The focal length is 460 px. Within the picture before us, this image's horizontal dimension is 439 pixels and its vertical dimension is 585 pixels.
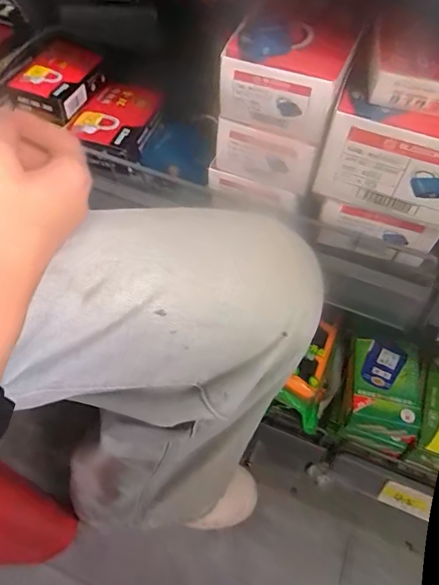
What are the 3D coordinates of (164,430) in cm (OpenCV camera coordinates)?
(-4.6, 11.5, 38.0)

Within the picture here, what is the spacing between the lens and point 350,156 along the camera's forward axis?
0.29 m

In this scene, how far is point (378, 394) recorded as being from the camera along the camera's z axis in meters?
0.48

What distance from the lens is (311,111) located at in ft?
0.92

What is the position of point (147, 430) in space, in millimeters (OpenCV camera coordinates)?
(-61, 118, 390)

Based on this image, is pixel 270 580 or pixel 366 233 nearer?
pixel 366 233

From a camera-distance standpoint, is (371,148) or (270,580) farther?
(270,580)

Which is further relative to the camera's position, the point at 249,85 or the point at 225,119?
the point at 225,119

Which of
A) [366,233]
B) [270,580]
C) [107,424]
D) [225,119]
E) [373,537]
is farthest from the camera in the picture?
[373,537]

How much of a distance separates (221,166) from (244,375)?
155 mm

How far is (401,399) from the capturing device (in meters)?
0.48

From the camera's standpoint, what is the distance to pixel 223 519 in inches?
24.77

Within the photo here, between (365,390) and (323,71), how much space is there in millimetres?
332

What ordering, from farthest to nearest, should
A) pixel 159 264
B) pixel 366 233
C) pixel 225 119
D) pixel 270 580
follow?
pixel 270 580 > pixel 366 233 > pixel 225 119 > pixel 159 264

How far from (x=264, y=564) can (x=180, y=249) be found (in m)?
0.52

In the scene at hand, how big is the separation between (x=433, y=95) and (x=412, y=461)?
0.39 meters

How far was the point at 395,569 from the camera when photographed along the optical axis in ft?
2.02

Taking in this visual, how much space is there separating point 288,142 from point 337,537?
57.0cm

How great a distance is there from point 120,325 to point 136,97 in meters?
0.25

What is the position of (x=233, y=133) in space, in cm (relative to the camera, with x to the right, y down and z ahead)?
(0.9, -11.0, 31.7)

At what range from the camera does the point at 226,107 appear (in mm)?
302

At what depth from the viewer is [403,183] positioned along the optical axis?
0.29 m

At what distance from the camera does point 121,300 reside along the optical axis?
0.27 meters
